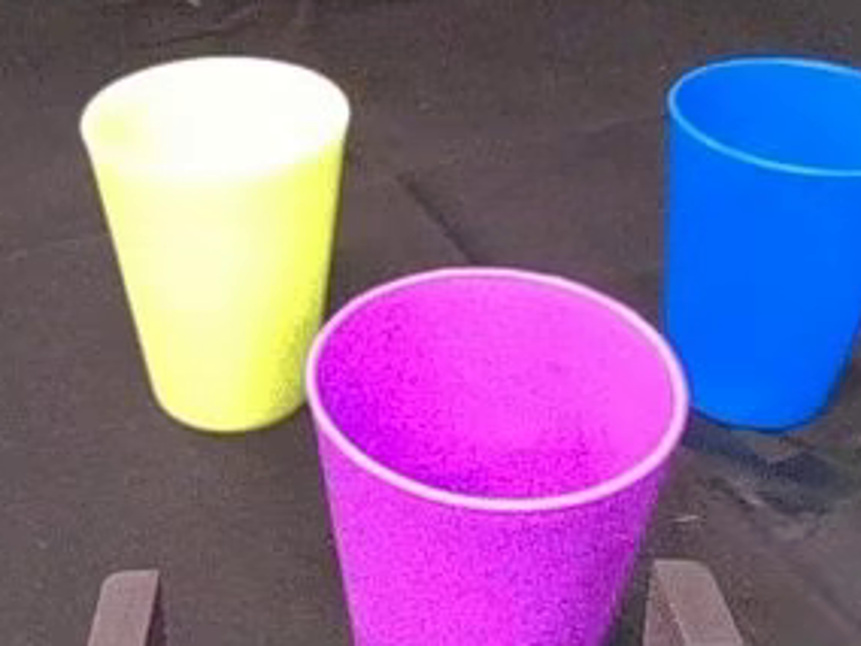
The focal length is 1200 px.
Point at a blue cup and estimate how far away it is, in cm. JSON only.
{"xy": [786, 295], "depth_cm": 28.0}
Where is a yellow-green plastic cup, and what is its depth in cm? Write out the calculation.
Location: (228, 326)
Edge pixels: (215, 59), (215, 429)
Size in pixels = 429 − 59 = 370 px
True size ≈ 9.6 cm
Depth = focal length × true size / size in pixels = 1200 × 9.6 / 370 = 31.1 cm
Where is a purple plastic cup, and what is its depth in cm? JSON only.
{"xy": [495, 407], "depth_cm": 24.2}
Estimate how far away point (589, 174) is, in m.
0.426
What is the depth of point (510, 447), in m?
0.246
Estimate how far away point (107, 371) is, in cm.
33.4
